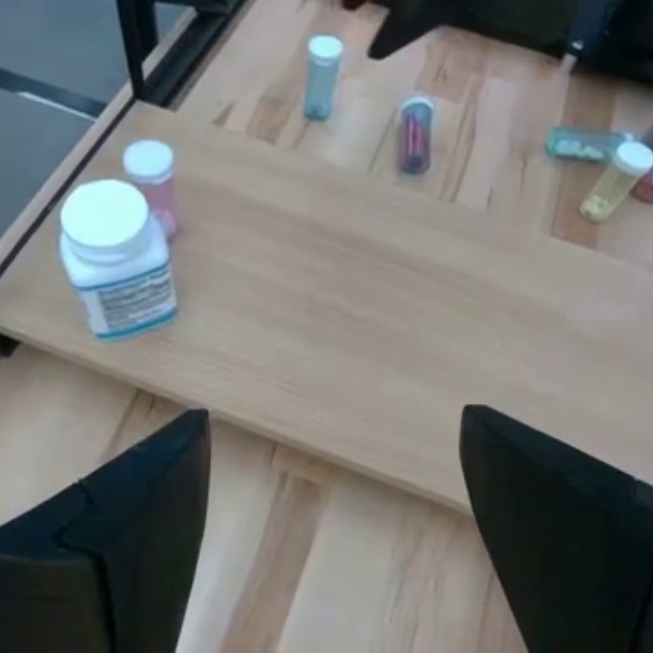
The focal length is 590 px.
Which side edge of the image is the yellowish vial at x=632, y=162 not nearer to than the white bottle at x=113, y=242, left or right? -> Left
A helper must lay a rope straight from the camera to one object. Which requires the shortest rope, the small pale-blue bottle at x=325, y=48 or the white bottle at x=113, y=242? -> The white bottle
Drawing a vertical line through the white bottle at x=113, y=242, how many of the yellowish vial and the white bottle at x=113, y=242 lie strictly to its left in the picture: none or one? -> None
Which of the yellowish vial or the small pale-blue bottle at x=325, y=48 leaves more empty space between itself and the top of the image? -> The yellowish vial
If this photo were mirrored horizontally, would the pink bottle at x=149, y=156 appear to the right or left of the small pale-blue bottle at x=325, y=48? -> Right
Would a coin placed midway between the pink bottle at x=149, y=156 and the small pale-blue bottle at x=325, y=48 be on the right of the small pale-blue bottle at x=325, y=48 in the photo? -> No
